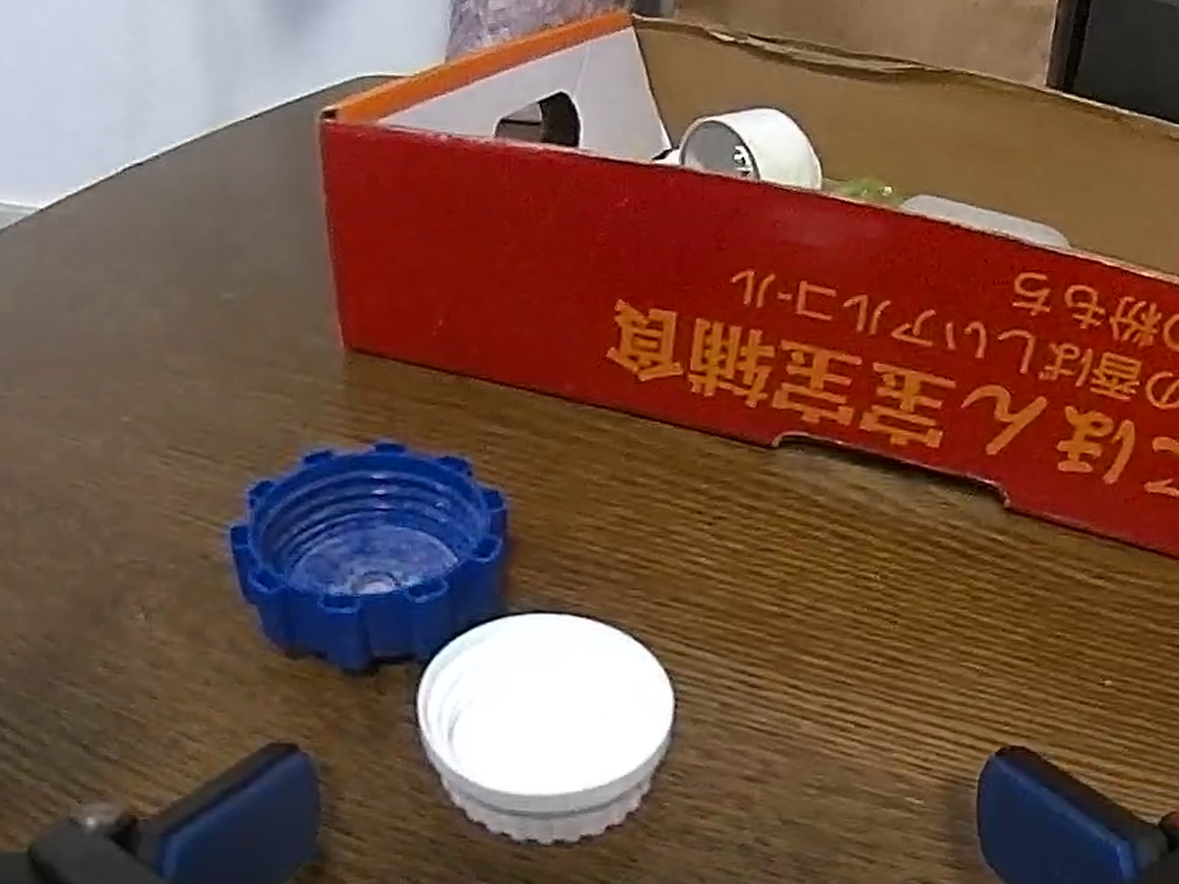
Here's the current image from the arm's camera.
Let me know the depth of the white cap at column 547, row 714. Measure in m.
approximately 0.158 meters

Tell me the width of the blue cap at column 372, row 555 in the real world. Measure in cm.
approximately 5.1 centimeters

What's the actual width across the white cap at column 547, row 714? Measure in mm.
approximately 40 millimeters

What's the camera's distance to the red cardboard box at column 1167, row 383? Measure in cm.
approximately 20.7 centimeters

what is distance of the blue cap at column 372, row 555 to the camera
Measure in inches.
approximately 7.6 inches

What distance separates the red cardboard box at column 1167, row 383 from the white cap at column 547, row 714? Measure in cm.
approximately 15.4 centimeters

